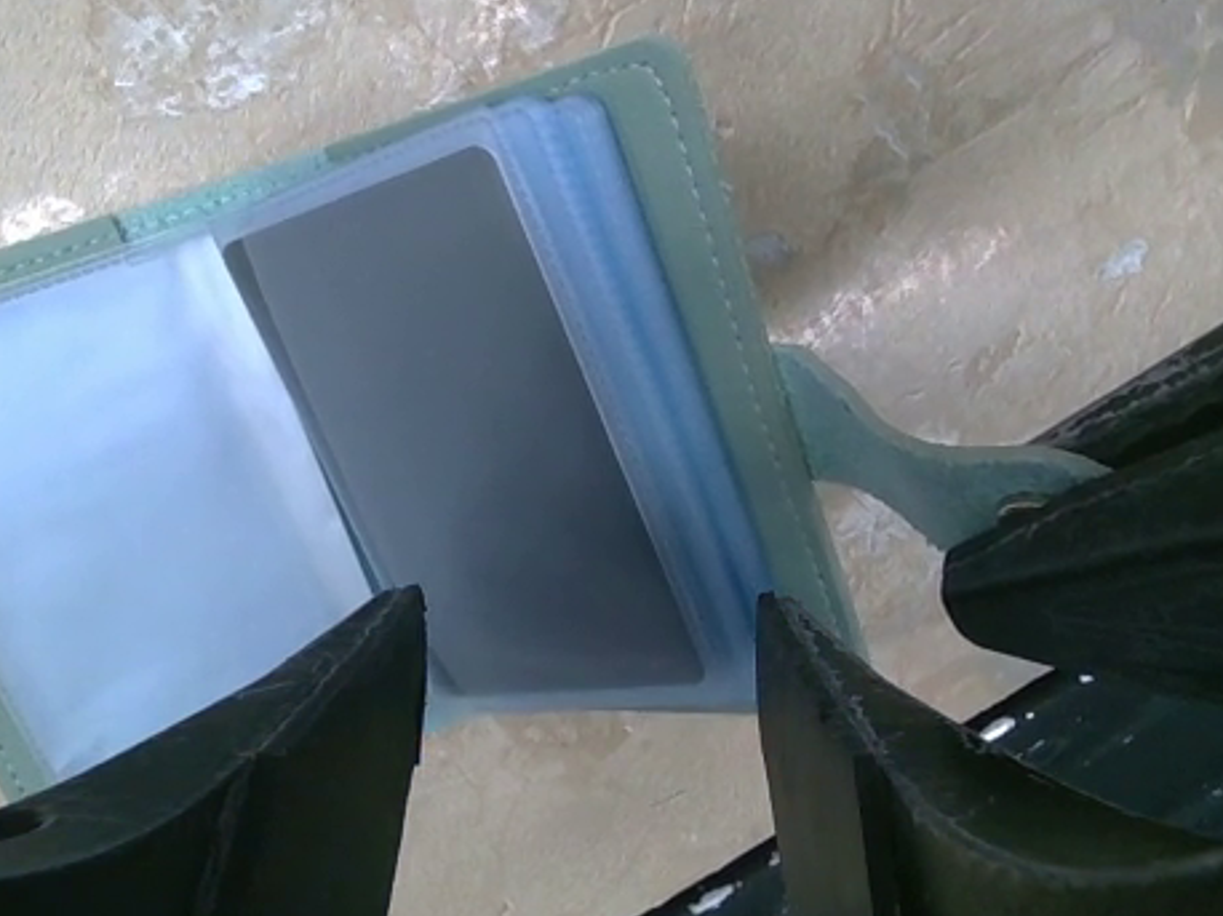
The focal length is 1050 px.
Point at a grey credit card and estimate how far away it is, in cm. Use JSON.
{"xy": [399, 300], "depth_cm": 14.9}
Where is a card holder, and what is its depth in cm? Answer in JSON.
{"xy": [452, 353], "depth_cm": 14.9}
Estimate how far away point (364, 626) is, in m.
0.12
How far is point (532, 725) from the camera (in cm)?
20.2
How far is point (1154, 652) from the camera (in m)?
0.10
